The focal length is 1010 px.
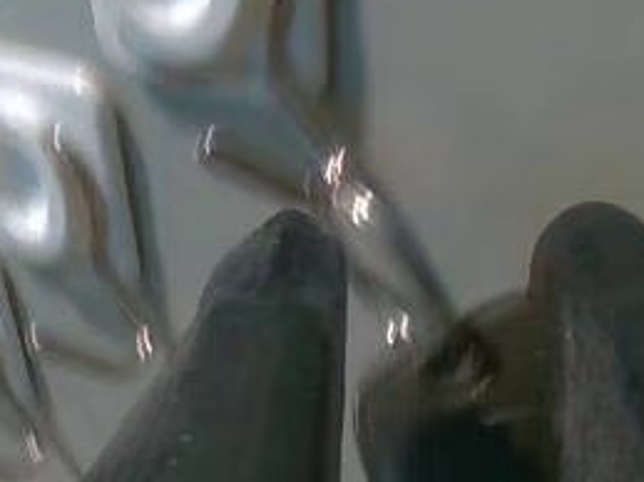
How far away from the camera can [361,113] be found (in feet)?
0.450

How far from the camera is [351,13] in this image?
0.431ft

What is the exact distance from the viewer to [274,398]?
6.8cm

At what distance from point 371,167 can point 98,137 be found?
55 mm

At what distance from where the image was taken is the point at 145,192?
0.176m

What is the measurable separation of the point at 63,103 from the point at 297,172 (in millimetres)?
49

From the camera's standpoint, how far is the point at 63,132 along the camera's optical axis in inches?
6.97

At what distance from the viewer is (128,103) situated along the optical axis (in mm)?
168

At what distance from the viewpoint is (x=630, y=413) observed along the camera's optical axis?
68 mm

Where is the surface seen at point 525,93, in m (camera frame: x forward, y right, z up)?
(0.120, 0.025, 0.018)

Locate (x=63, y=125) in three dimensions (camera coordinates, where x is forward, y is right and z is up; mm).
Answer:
(177, -45, 20)

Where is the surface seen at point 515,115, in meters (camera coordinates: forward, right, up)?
(0.122, 0.024, 0.015)

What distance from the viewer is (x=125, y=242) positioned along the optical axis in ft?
0.600

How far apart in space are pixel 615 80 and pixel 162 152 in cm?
8.1

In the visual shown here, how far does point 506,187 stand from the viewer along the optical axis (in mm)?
127

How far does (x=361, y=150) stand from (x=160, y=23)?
34mm
